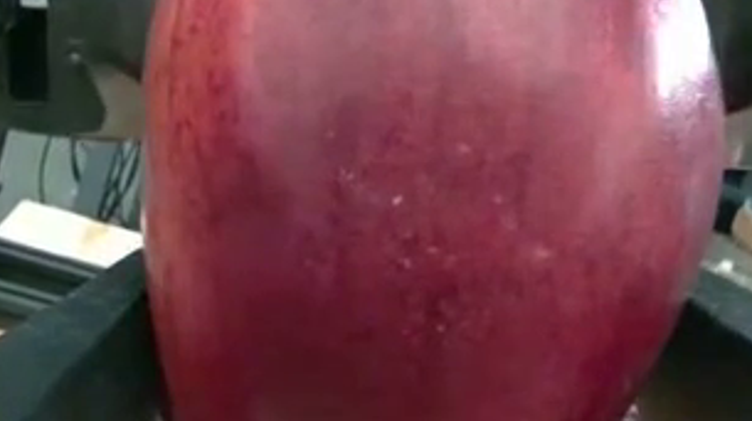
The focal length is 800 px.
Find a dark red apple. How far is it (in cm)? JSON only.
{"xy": [432, 89], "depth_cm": 6.8}
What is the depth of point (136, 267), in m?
0.097
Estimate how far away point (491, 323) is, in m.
0.072
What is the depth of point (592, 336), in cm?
7.3
